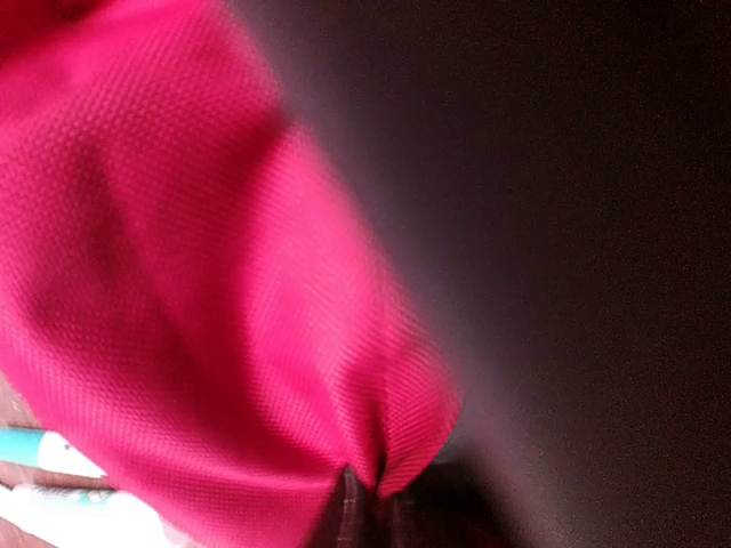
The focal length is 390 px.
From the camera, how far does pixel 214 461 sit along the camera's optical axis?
7.5 centimetres

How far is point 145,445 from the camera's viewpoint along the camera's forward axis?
7.1 cm

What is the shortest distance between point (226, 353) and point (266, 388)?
0.011 m

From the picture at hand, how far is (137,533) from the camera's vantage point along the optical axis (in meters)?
0.087

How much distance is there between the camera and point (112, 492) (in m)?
0.091

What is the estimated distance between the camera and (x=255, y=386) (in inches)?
3.00

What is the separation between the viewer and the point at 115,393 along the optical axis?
6.6 cm

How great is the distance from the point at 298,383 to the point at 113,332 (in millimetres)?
40

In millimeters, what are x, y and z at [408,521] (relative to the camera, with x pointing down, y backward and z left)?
(49, -65, -7)

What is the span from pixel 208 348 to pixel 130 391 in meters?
0.020

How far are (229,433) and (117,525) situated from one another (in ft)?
0.230

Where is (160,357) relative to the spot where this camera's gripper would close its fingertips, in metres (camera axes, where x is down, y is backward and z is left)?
(-0.037, 0.023, 0.044)

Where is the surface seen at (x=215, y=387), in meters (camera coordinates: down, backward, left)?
(0.024, -0.074, 0.033)

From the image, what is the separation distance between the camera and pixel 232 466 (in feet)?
0.250

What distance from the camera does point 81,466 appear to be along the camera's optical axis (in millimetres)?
89

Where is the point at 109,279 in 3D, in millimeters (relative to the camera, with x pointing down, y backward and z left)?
(1, -64, 52)

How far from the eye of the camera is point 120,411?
66 millimetres

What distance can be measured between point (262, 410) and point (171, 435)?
0.84 inches

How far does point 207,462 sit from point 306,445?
24mm
